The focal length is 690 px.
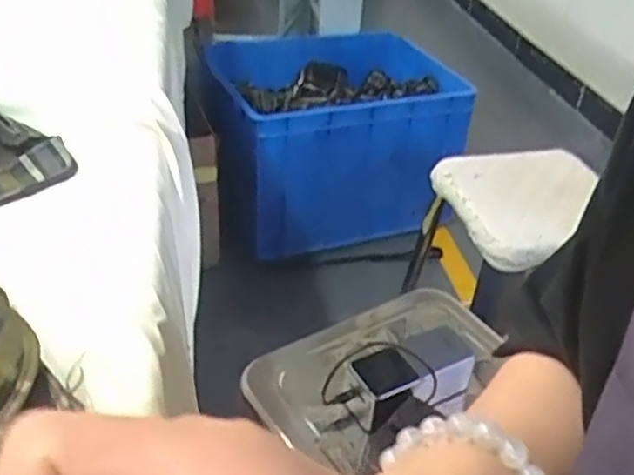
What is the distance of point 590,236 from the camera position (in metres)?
0.304

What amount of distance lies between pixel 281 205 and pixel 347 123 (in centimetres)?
24.8

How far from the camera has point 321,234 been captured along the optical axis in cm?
174.3

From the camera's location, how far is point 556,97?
275.4 cm

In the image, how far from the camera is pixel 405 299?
0.811m

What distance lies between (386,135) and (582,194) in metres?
0.576

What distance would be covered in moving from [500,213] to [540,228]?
0.243 ft

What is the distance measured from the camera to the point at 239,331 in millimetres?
1677

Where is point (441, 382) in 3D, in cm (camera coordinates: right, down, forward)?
(12.3, 14.3, 67.3)

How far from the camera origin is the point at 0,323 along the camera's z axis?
0.356 m

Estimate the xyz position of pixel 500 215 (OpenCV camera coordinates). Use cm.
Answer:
(30.9, -3.7, 114.4)

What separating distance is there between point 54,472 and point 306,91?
1785mm

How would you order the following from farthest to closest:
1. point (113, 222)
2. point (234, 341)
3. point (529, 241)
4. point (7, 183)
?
1. point (234, 341)
2. point (529, 241)
3. point (113, 222)
4. point (7, 183)

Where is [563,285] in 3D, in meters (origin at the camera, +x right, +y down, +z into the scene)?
(0.121, 0.024, 0.330)

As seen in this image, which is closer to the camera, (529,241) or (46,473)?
(46,473)

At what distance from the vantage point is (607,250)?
0.284 m

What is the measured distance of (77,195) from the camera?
0.604 meters

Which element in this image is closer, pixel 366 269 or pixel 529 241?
pixel 529 241

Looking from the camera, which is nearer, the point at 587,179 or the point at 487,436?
the point at 487,436

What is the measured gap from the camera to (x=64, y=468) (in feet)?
0.467

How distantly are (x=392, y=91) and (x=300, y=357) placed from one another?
48.90 inches

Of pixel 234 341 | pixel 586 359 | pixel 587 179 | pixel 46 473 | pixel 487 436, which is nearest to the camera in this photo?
pixel 46 473

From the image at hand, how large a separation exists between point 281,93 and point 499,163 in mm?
758
